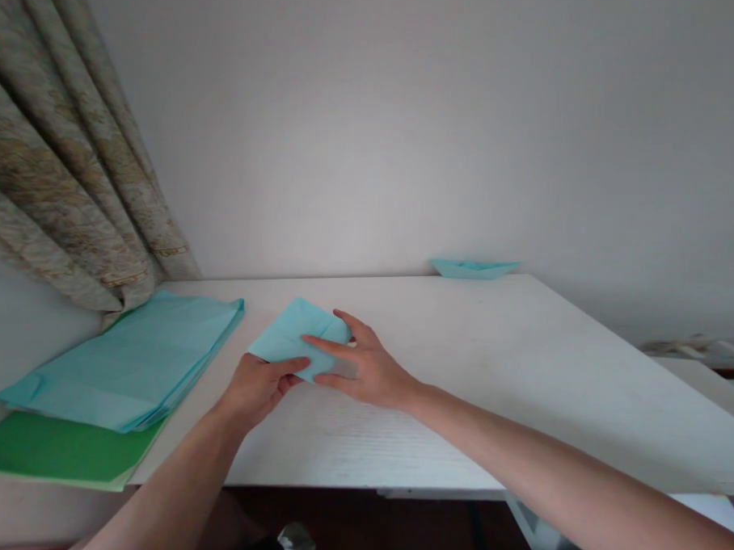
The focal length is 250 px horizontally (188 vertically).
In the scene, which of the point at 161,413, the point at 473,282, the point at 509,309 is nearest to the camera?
the point at 161,413

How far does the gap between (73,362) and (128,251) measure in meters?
0.245

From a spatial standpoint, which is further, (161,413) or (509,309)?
(509,309)

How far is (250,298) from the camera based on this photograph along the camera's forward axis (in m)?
0.508

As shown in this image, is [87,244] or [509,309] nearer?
[87,244]

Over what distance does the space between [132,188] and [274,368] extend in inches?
17.06

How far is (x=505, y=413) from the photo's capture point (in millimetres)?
349

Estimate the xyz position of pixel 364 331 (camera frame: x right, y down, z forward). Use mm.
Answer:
(-7, 98, 341)

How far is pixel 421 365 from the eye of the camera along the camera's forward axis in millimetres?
403

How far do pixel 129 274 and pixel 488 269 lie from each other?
0.734m

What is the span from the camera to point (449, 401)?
0.955 ft

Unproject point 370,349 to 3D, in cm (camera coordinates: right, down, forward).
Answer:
(0.1, 12.1, 31.9)

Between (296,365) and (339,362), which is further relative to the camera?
(339,362)

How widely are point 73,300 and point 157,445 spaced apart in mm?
294

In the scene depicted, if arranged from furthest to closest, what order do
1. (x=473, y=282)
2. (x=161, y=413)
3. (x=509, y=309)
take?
1. (x=473, y=282)
2. (x=509, y=309)
3. (x=161, y=413)

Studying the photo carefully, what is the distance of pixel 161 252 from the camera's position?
0.467 m

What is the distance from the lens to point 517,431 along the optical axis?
28.5 centimetres

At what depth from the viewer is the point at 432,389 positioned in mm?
299

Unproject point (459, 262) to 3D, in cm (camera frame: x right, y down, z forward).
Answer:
(21.0, -3.9, 64.6)

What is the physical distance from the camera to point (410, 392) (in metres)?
0.292

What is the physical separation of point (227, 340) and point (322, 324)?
0.697 feet

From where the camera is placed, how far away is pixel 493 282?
2.026ft

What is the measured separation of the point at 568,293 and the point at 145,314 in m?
1.001
